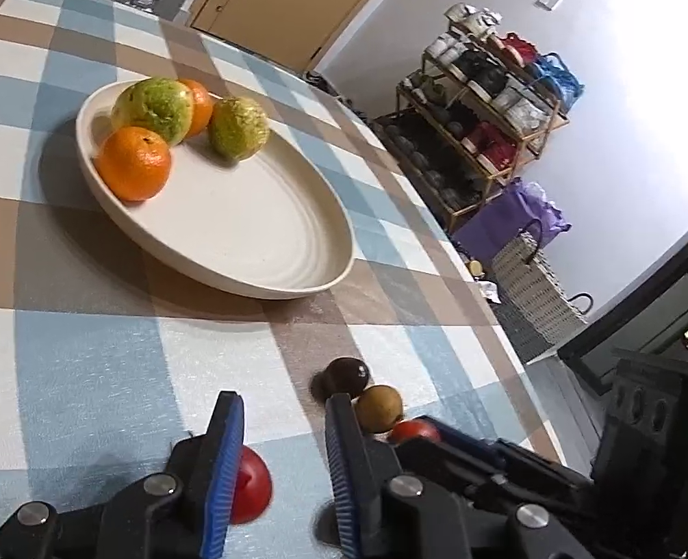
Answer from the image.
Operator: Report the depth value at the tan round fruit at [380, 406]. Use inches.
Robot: 9.3 inches from the camera.
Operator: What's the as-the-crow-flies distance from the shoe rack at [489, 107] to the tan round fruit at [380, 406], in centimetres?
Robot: Roughly 195.7 centimetres in a straight line.
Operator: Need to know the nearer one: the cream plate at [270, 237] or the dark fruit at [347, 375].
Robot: The dark fruit, I think.
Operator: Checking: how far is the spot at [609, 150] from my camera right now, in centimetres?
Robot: About 174.5 centimetres.
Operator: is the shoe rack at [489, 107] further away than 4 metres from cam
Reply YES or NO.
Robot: NO
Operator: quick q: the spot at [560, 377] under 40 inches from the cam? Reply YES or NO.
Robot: NO
